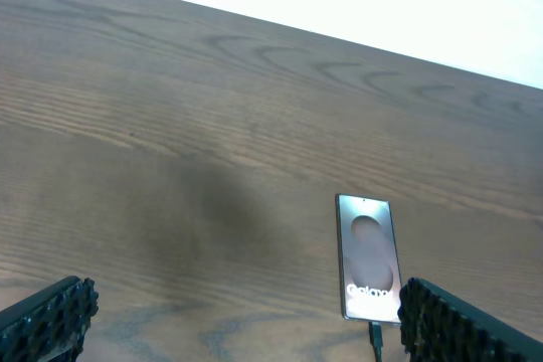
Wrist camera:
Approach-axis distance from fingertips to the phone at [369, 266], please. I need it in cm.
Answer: 24.5 centimeters or so.
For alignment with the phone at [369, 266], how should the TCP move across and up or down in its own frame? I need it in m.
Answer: The gripper should go 0.150 meters right and 0.201 meters down.
